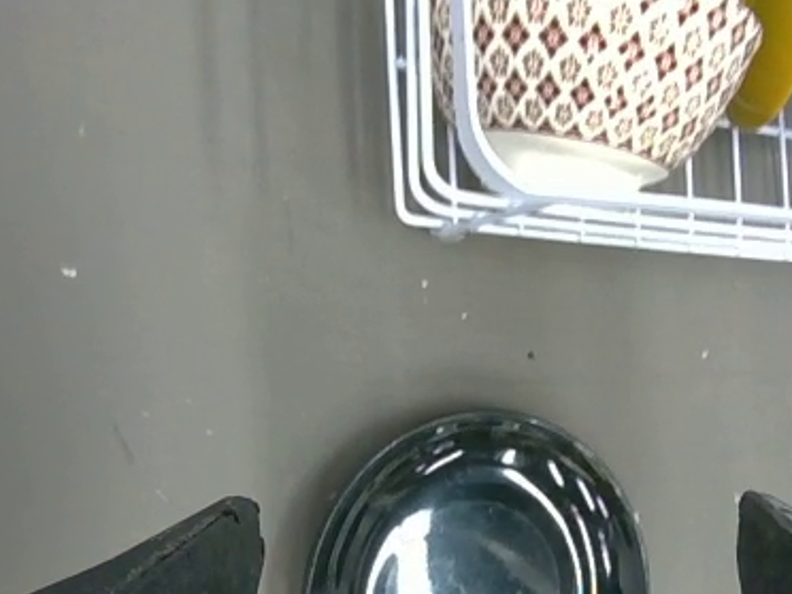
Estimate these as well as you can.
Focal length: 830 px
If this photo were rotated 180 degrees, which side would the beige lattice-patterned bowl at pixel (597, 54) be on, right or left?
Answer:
Left
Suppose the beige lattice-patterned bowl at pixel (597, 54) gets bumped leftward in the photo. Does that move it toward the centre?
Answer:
Yes
